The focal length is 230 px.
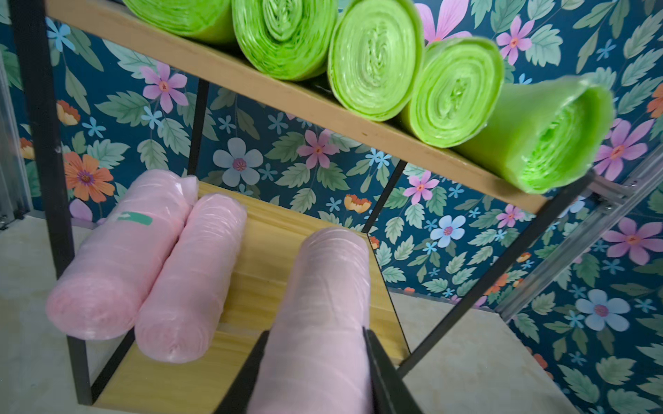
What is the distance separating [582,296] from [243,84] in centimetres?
90.2

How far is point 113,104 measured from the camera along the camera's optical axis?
347mm

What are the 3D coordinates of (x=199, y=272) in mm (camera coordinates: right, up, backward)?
(-90, -42, -153)

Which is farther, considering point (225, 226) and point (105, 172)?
point (105, 172)

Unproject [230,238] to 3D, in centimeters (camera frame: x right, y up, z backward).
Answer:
(-8.8, -2.6, -19.8)

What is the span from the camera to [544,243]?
0.660m

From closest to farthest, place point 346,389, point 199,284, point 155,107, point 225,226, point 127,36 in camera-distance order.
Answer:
point 346,389 < point 127,36 < point 199,284 < point 225,226 < point 155,107

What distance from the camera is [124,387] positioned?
0.818ft

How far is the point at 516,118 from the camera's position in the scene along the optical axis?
0.131m

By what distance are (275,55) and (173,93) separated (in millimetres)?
341

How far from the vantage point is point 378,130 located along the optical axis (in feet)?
0.413

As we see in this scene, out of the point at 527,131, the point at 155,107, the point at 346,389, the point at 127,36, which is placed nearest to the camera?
the point at 346,389

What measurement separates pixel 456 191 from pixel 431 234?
4.50 inches

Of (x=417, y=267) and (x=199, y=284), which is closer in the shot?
(x=199, y=284)

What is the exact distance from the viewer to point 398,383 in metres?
0.068

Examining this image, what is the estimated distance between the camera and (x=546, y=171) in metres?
0.142

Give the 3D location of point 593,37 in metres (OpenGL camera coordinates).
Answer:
(0.436, 0.265, -0.416)

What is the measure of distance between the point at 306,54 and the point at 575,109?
0.140 m

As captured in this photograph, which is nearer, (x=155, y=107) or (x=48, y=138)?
(x=48, y=138)

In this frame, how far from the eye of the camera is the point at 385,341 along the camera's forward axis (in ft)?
0.767

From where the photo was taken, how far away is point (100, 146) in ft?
1.207

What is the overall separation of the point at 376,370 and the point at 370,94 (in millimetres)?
114

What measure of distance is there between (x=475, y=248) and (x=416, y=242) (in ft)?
0.564
